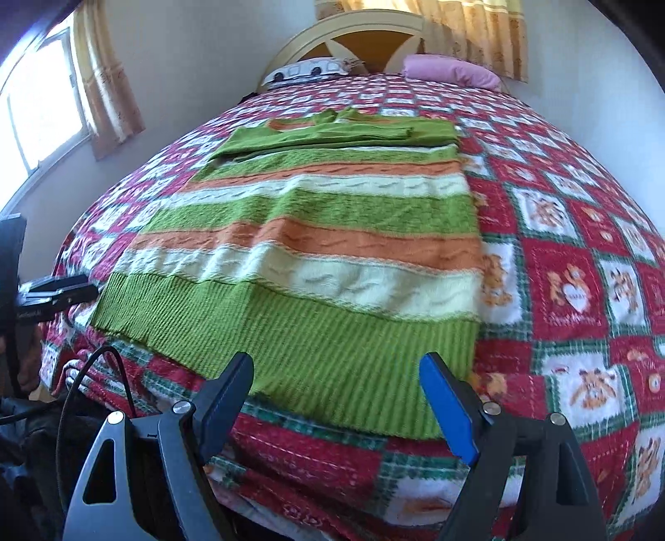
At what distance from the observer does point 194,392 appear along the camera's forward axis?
149mm

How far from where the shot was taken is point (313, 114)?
53.8cm

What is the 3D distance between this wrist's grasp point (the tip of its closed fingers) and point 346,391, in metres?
0.022

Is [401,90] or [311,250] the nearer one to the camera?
[311,250]

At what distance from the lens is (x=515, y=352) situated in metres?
0.134

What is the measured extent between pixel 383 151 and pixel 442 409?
30.8 cm

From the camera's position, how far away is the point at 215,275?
0.205 meters

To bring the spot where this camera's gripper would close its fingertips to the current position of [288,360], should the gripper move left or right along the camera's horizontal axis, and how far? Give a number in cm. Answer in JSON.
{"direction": "left", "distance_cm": 3.0}

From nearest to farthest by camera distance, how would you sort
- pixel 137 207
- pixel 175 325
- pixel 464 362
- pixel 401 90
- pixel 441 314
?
pixel 464 362, pixel 441 314, pixel 175 325, pixel 137 207, pixel 401 90

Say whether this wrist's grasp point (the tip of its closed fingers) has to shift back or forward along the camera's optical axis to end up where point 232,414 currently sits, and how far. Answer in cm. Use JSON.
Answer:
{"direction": "back", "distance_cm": 4.8}

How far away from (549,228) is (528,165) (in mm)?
189

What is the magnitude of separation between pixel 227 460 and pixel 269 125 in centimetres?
58.7

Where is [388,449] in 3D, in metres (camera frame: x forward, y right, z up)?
(0.114, 0.028, -0.086)

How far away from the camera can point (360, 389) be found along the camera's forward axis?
132 mm

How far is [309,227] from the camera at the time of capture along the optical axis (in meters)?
0.218

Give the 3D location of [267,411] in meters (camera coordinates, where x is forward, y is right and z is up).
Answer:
(0.137, -0.040, -0.074)

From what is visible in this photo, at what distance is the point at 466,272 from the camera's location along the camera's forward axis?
0.167 m

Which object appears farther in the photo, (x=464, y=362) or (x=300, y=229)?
(x=300, y=229)

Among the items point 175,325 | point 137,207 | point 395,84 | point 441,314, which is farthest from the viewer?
point 395,84

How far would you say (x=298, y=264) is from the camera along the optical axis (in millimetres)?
197

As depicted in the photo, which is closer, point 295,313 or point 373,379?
point 373,379

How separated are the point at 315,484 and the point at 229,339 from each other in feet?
0.364

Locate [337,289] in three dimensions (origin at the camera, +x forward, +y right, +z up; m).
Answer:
(0.178, 0.002, -0.001)

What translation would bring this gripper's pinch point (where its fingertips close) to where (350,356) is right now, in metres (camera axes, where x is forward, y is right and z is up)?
(0.018, 0.008, -0.004)

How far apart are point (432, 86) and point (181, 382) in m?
1.280

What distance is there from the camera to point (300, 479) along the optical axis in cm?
10.9

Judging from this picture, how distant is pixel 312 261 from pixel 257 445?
0.137 m
